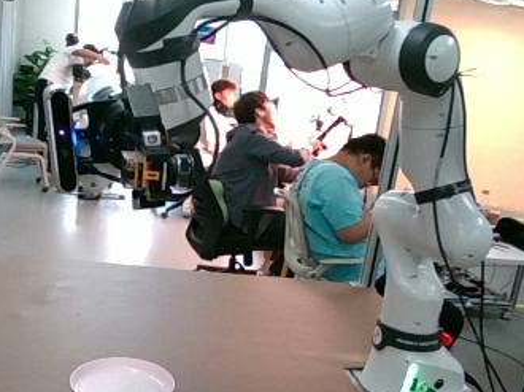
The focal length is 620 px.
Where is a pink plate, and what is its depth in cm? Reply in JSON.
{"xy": [111, 386], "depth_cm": 107.8}
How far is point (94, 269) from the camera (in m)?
1.728
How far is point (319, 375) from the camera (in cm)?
126.1
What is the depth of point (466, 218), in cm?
101.6
